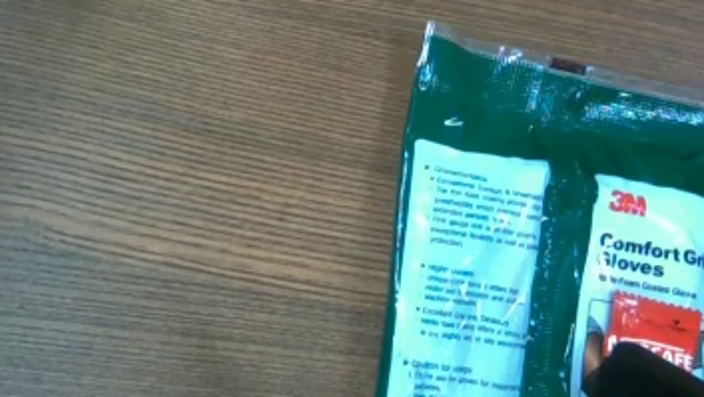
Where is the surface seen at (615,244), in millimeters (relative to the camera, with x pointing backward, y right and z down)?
(-254, 96, 16)

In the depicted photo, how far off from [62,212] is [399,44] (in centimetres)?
14.0

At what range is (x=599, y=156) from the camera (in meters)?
0.260

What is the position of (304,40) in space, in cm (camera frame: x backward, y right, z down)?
(-24.2, -1.9, -6.0)

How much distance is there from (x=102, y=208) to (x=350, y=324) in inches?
3.82

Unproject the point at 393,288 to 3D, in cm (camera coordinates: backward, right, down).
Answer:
(-23.3, 1.4, 3.1)

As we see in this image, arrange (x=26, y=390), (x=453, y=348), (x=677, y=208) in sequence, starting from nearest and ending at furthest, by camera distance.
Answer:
(x=26, y=390) < (x=453, y=348) < (x=677, y=208)

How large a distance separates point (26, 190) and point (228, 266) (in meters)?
0.075

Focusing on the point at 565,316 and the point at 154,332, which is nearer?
the point at 154,332

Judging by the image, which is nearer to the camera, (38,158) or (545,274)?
(38,158)

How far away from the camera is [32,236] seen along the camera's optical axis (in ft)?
0.693

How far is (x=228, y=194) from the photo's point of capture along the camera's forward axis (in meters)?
0.230

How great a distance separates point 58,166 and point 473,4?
0.170 m

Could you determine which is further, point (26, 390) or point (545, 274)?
point (545, 274)

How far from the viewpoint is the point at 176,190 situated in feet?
0.739

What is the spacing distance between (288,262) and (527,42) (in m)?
0.130

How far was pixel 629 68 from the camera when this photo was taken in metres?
0.277

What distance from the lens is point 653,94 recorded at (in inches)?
10.84

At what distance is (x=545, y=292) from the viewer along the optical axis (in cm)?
24.6

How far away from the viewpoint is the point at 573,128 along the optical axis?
0.260 metres

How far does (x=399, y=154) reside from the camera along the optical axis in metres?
0.248

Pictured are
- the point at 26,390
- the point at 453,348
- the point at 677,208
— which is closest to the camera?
the point at 26,390

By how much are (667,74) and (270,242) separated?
17.9 cm
